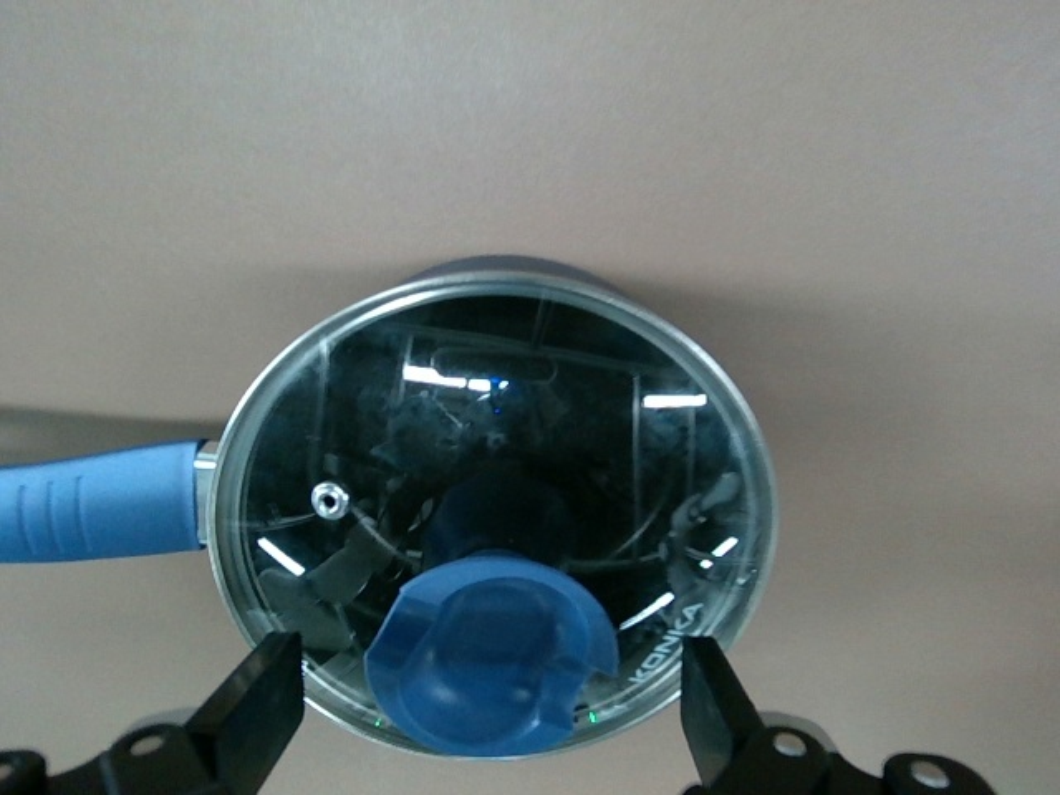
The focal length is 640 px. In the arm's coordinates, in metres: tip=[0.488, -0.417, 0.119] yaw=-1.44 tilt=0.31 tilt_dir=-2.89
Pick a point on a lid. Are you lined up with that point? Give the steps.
Lid: at (497, 496)
Where the gripper would land: (494, 647)
Gap right in the image ~ 0.001 m
Gap up in the image ~ 0.024 m
Image right, in the arm's axes = (cos(yaw), sin(yaw)) = (cos(-1.44), sin(-1.44)) = (0.130, -0.991)
Image up, in the arm's axes = (-sin(yaw), cos(yaw)) = (0.991, 0.130)
Move = gap right * image right + gap up * image up = 0.001 * (0.130, -0.991) + 0.024 * (0.991, 0.130) = (0.024, 0.002) m
New position = tip + move = (0.488, -0.417) + (0.024, 0.002) = (0.512, -0.415) m
Distance to move = sqrt(0.024**2 + 0.002**2) = 0.024 m
Lined up (within 0.02 m)? 0.024 >= 0.02, so no
